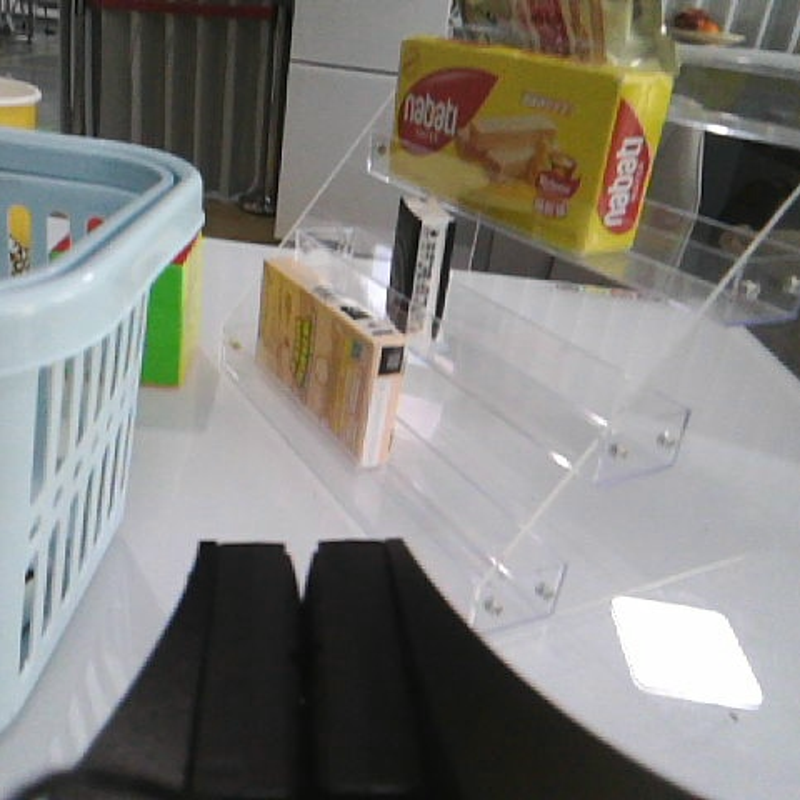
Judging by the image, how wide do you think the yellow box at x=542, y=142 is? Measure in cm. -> Approx. 9.2 cm
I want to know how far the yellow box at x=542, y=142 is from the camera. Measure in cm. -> Approx. 45.3 cm
